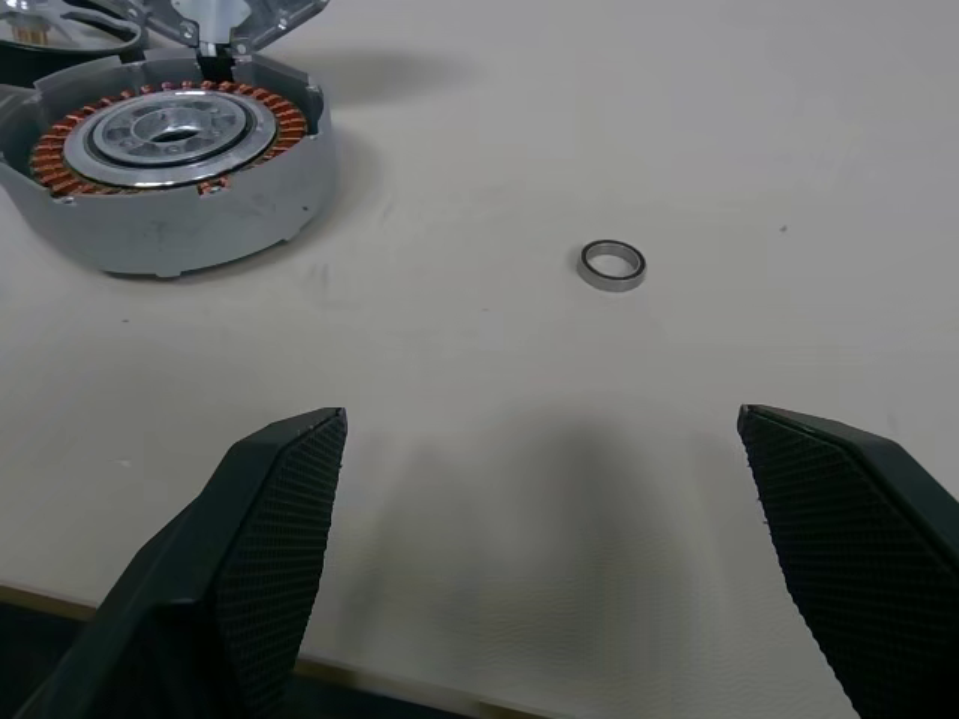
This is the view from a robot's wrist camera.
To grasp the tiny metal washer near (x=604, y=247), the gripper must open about 2 centimeters.
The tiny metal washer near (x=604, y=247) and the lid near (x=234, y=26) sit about 15 centimeters from each other.
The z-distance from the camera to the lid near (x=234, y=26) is 20 centimeters.
